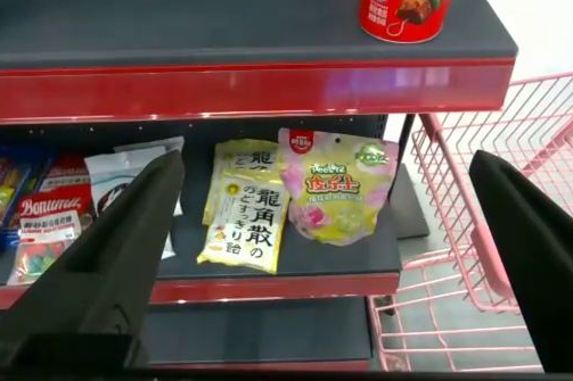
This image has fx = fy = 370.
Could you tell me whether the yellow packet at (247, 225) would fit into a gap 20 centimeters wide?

Yes

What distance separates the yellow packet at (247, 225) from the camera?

0.631 meters

